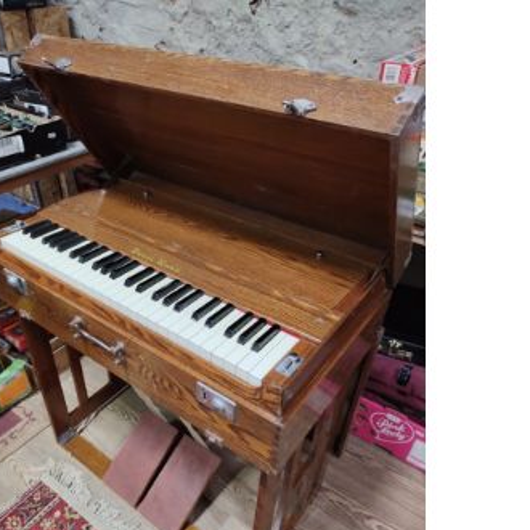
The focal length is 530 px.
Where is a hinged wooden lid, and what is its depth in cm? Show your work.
Location: (246, 134)
Opposite edges: (21, 63), (413, 182)
Size in pixels = sqrt((413 - 21)**2 + (182 - 63)**2) = 410 px
Physical size ~ 72.3 cm
Depth = focal length * physical size / size in pixels = 530 * 72.3 / 410 = 93.5 cm
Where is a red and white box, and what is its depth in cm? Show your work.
Location: (391, 432)
Opposite edges: (357, 410), (424, 455)
Size in pixels = sqrt((424 - 357)**2 + (455 - 410)**2) = 81 px
Physical size ~ 21.6 cm
Depth = focal length * physical size / size in pixels = 530 * 21.6 / 81 = 141.3 cm
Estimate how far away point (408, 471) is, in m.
1.418
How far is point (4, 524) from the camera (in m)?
1.307
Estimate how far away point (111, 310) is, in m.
0.963
